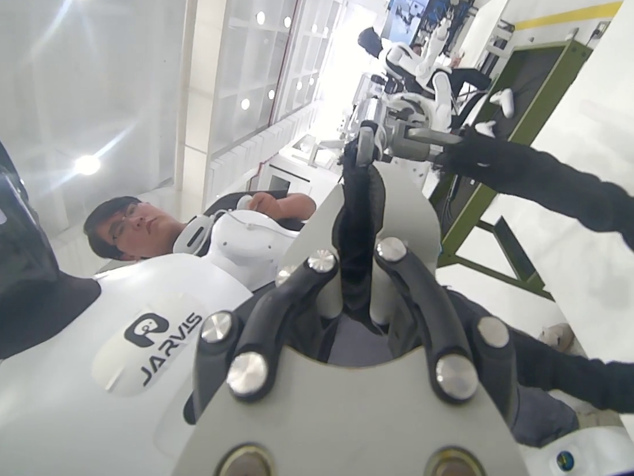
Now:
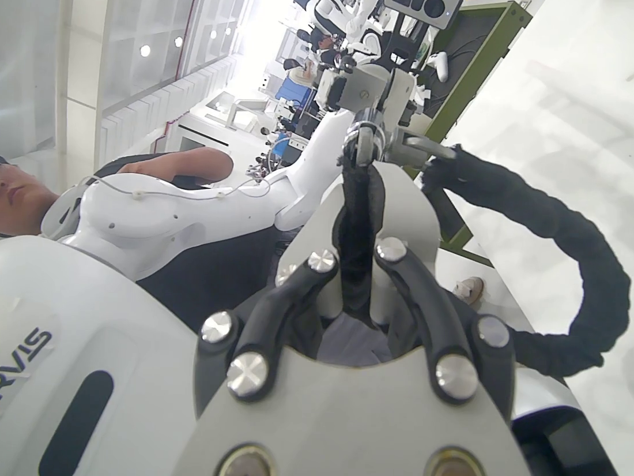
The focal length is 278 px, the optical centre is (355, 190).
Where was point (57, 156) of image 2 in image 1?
[174, 192]
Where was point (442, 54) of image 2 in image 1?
[508, 91]
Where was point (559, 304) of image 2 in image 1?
[617, 341]
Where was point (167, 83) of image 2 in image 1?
[261, 130]
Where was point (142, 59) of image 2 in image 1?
[242, 111]
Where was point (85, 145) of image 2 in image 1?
[197, 183]
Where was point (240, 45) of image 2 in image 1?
[321, 92]
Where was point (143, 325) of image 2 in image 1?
hidden
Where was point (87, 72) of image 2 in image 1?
[201, 124]
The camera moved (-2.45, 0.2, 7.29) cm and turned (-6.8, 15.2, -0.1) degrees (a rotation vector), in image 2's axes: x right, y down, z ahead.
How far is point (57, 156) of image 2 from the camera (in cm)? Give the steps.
Same point in image 1: (174, 192)
Lens distortion: too large to triangulate
Estimated depth: about 398.6 cm
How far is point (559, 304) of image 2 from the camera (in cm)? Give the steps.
Same point in image 1: (617, 341)
Lens distortion: too large to triangulate
Estimated depth: about 30.0 cm
